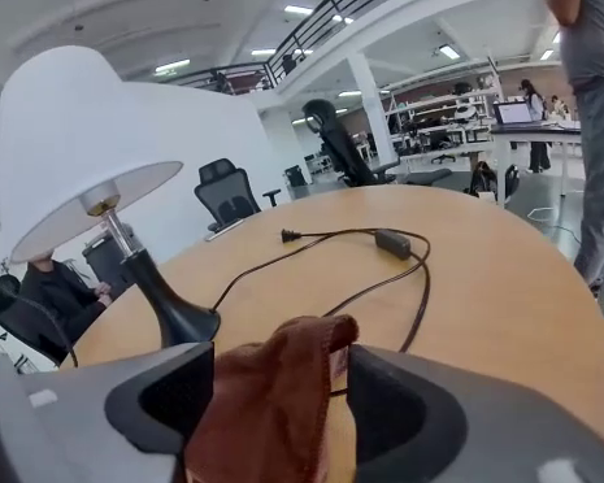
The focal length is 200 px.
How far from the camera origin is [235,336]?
0.665ft

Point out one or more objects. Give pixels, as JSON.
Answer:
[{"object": "lamp", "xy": [77, 139]}, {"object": "cloth", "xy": [264, 445]}]

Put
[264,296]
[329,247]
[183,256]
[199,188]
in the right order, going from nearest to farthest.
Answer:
[264,296] < [329,247] < [183,256] < [199,188]

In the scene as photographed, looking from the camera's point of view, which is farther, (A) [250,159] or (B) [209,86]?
(B) [209,86]

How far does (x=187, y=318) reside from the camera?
0.206 meters

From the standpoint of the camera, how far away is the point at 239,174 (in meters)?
1.718

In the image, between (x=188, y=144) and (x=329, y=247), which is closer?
(x=329, y=247)

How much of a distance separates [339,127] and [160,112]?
2.473 meters

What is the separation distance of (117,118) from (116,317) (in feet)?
8.852

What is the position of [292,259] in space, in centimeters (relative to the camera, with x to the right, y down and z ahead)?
(-1.5, 3.0, 33.2)

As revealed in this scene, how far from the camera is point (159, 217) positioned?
6.617ft

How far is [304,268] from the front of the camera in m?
0.293

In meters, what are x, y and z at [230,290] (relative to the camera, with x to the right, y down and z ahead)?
(-0.118, 0.081, 0.303)

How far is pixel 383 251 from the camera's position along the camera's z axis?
263 mm

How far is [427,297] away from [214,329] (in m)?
0.243

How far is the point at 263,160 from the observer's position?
115.46 inches

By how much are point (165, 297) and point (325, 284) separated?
19.9cm

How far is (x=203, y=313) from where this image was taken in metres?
0.226
